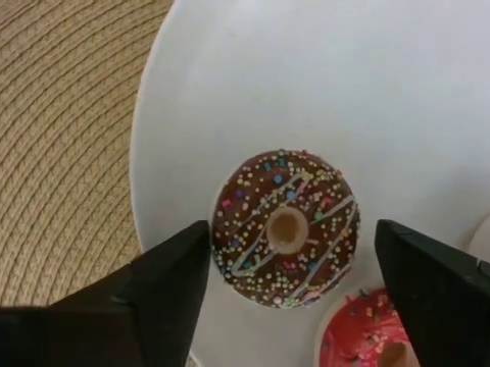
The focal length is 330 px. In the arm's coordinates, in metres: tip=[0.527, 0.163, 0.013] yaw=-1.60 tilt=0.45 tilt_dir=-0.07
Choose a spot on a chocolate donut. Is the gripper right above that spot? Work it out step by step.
Chocolate donut: at (287, 226)
Where the gripper would land: (302, 240)
Offset right in the picture ≈ -0.006 m
Offset up in the picture ≈ 0.005 m
Picture right, in the arm's axes = (cos(yaw), sin(yaw)) = (cos(-1.60), sin(-1.60)) = (-0.029, -1.000)
Picture up, in the arm's axes = (-sin(yaw), cos(yaw)) = (1.000, -0.029)
Move = offset right · picture right + offset up · picture up = -0.006 · (-0.029, -1.000) + 0.005 · (1.000, -0.029) = (0.005, 0.006) m
New position = tip + move = (0.527, 0.163) + (0.005, 0.006) = (0.532, 0.169) m
Distance to move = √(0.005² + 0.006²) = 0.008 m
Lined up (within 0.02 m)? 0.008 < 0.02, so yes
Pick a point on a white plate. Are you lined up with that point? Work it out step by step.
White plate: at (374, 83)
Where the gripper would land: (302, 240)
Offset right in the picture ≈ 0.029 m
Offset up in the picture ≈ 0.057 m
Picture right, in the arm's axes = (cos(yaw), sin(yaw)) = (cos(-1.60), sin(-1.60)) = (-0.029, -1.000)
Picture up, in the arm's axes = (-sin(yaw), cos(yaw)) = (1.000, -0.029)
Move = offset right · picture right + offset up · picture up = 0.029 · (-0.029, -1.000) + 0.057 · (1.000, -0.029) = (0.056, -0.031) m
New position = tip + move = (0.527, 0.163) + (0.056, -0.031) = (0.583, 0.132) m
Distance to move = √(0.056² + (-0.031)²) = 0.064 m
Lined up (within 0.02 m)? 0.064 ≥ 0.02, so no
